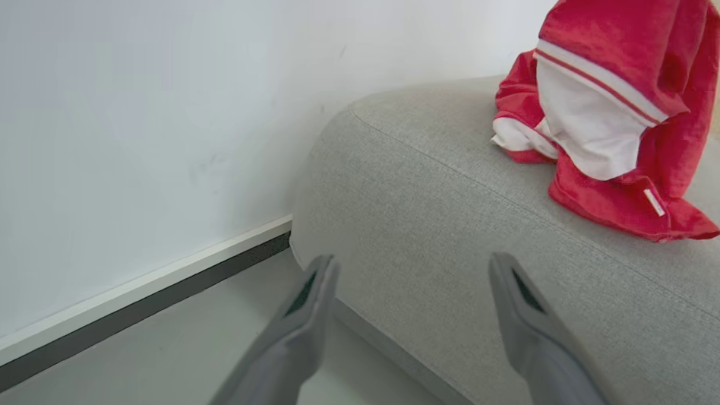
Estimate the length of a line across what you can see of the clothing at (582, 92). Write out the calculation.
Actual size ≈ 20.3 cm
Endpoints: (497, 92), (715, 93)
Apparent size = √((715 - 497)² + (93 - 92)²) = 218 px
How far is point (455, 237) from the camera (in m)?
0.36
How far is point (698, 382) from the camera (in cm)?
29.0
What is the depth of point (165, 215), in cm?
45.7
